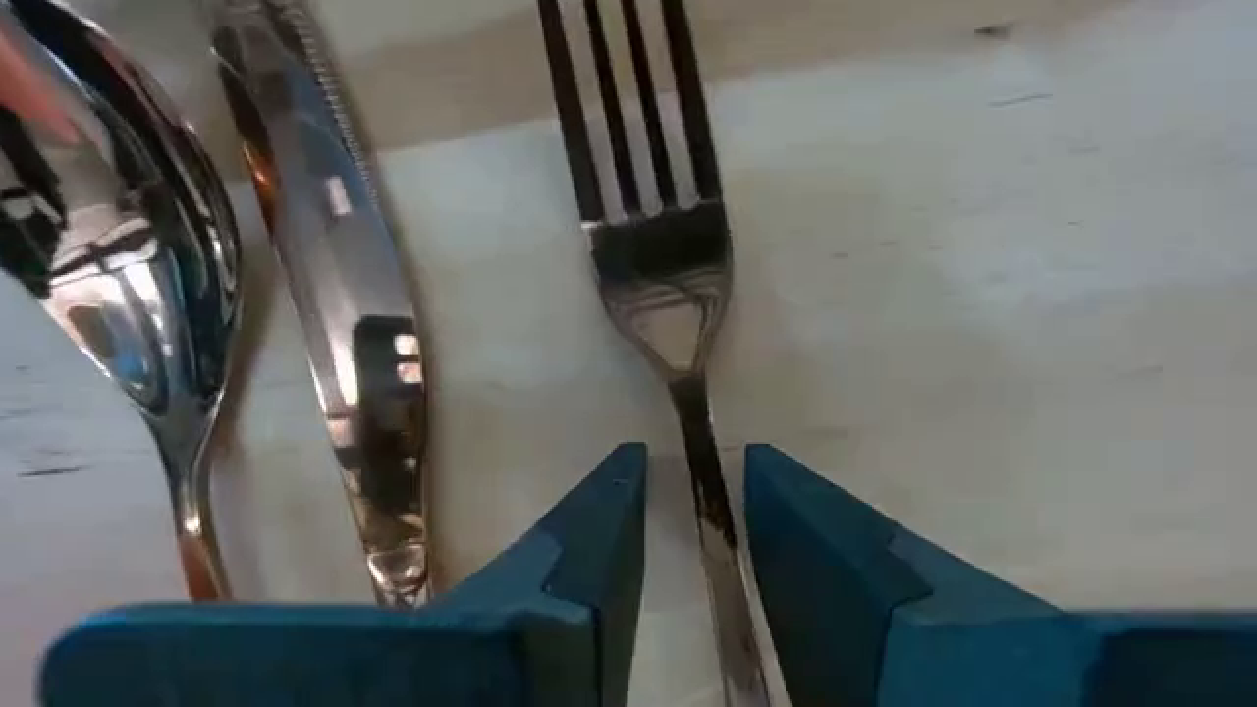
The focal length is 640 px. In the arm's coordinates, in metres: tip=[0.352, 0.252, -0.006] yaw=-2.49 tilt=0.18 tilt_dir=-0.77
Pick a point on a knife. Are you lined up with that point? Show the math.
Knife: at (346, 336)
Where the gripper would land: (692, 470)
Error right in the image ≈ -0.057 m
Error up in the image ≈ 0.024 m
Image right, in the arm's axes = (cos(yaw), sin(yaw)) = (cos(-2.49), sin(-2.49)) = (-0.795, -0.606)
Image up, in the arm's axes = (-sin(yaw), cos(yaw)) = (0.606, -0.795)
Move = error right × image right + error up × image up = -0.057 × (-0.795, -0.606) + 0.024 × (0.606, -0.795) = (0.060, 0.015) m
Goal = tip + move = (0.352, 0.252) + (0.060, 0.015) = (0.412, 0.267) m
Length of the move = √(0.060² + 0.015²) = 0.062 m
Lined up (within 0.02 m)? 0.062 ≥ 0.02, so no
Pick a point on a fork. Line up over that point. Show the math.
Fork: at (639, 217)
Where the gripper would land: (692, 470)
Error right in the image ≈ -0.009 m
Error up in the image ≈ 0.043 m
Image right, in the arm's axes = (cos(yaw), sin(yaw)) = (cos(-2.49), sin(-2.49)) = (-0.795, -0.606)
Image up, in the arm's axes = (-sin(yaw), cos(yaw)) = (0.606, -0.795)
Move = error right × image right + error up × image up = -0.009 × (-0.795, -0.606) + 0.043 × (0.606, -0.795) = (0.033, -0.029) m
Goal = tip + move = (0.352, 0.252) + (0.033, -0.029) = (0.385, 0.223) m
Length of the move = √(0.033² + (-0.029)²) = 0.044 m
Lined up before the move (within 0.02 m)? 0.044 ≥ 0.02, so no
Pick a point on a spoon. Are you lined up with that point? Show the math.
Spoon: at (118, 256)
Where the gripper would land: (692, 470)
Error right in the image ≈ -0.090 m
Error up in the image ≈ 0.037 m
Image right, in the arm's axes = (cos(yaw), sin(yaw)) = (cos(-2.49), sin(-2.49)) = (-0.795, -0.606)
Image up, in the arm's axes = (-sin(yaw), cos(yaw)) = (0.606, -0.795)
Move = error right × image right + error up × image up = -0.090 × (-0.795, -0.606) + 0.037 × (0.606, -0.795) = (0.094, 0.025) m
Goal = tip + move = (0.352, 0.252) + (0.094, 0.025) = (0.446, 0.277) m
Length of the move = √(0.094² + 0.025²) = 0.097 m
Lined up (within 0.02 m)? 0.097 ≥ 0.02, so no
